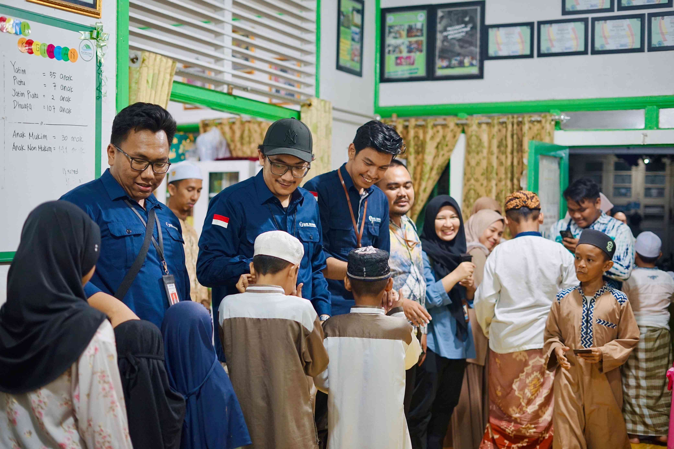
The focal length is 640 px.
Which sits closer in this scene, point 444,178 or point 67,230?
point 67,230

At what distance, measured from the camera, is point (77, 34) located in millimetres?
3344

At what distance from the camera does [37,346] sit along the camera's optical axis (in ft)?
4.68

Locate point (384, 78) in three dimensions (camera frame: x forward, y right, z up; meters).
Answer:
(7.20, 0.53, 1.64)

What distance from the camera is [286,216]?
2.48 meters

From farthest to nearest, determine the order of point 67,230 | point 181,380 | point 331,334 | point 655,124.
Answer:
point 655,124
point 331,334
point 181,380
point 67,230

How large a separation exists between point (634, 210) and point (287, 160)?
5295 mm

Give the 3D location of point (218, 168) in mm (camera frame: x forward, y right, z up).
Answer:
(5590, -1035, 486)

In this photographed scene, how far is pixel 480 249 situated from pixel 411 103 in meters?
3.03

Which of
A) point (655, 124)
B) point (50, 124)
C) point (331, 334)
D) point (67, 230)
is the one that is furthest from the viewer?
point (655, 124)

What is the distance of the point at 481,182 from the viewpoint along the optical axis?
6.74m

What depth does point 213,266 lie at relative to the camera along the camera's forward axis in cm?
230

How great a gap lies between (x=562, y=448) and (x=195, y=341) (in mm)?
2556

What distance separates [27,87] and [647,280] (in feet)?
14.1

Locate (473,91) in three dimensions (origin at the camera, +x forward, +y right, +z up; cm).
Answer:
(684, 146, 142)

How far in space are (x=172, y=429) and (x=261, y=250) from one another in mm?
692

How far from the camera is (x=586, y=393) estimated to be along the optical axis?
3479mm

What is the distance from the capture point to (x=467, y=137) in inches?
268

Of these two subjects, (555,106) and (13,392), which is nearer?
(13,392)

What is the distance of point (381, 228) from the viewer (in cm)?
301

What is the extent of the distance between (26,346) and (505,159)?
5806mm

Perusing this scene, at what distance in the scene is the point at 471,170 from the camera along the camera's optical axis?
6.78 m

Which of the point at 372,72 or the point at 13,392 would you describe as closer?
the point at 13,392
